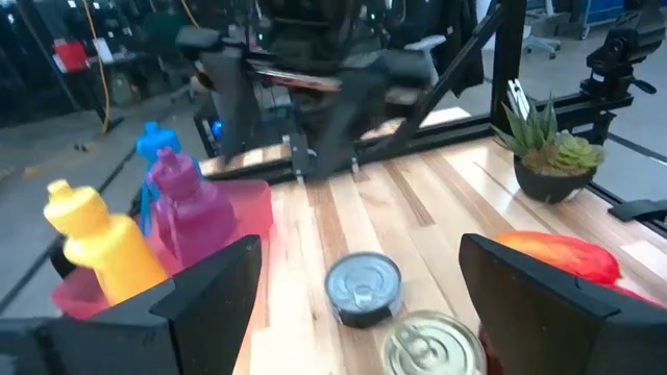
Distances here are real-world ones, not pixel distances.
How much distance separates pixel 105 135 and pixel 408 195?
4.271 metres

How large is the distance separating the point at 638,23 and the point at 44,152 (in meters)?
4.852

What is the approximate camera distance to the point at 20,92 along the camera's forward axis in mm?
3820

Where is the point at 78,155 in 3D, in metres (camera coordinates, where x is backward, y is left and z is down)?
(-3.463, 2.666, -0.363)

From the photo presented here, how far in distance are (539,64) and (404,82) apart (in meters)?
3.846

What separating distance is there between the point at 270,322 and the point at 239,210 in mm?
183

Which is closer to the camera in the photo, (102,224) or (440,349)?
(440,349)

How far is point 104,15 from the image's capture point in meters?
3.357

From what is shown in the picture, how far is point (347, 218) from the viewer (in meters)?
0.528

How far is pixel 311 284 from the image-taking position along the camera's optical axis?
0.426m

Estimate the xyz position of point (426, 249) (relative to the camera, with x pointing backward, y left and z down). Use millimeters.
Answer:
(-443, -120, 77)

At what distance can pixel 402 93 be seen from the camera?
233mm

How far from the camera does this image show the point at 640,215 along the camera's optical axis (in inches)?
16.70

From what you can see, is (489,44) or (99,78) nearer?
(489,44)

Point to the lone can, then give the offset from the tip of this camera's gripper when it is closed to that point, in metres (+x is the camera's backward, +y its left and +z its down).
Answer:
(363, 286), offset (-0.258, -0.020, 0.086)

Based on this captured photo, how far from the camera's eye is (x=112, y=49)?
3.382m

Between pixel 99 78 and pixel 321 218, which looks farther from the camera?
pixel 99 78

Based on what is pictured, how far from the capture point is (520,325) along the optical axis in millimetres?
79
